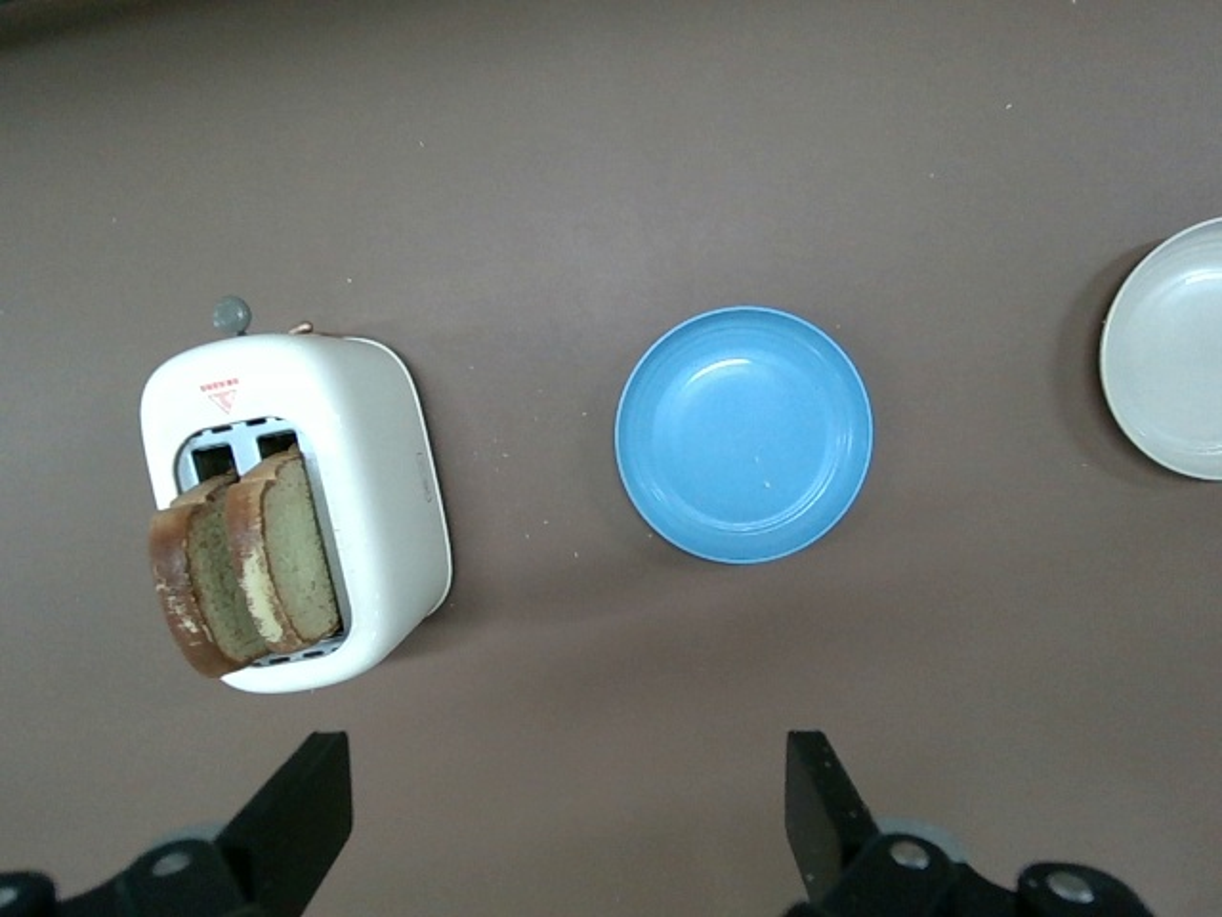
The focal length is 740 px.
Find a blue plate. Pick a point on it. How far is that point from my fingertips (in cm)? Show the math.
Where the fingertips would meet: at (571, 746), depth ≈ 16.4 cm
Blue plate: at (745, 428), depth ≈ 58.8 cm
Ahead = object depth - fingertip depth = 58.8 - 16.4 = 42.4 cm
Right of the fingertips ≈ 11.2 cm
Down from the fingertips ≈ -9.2 cm
Straight-line distance = √(ahead² + right² + down²) = √(42.4² + 11.2² + (-9.2)²) = 44.8 cm
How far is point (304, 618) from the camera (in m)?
0.41
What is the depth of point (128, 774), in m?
0.65
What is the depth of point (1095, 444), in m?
0.59
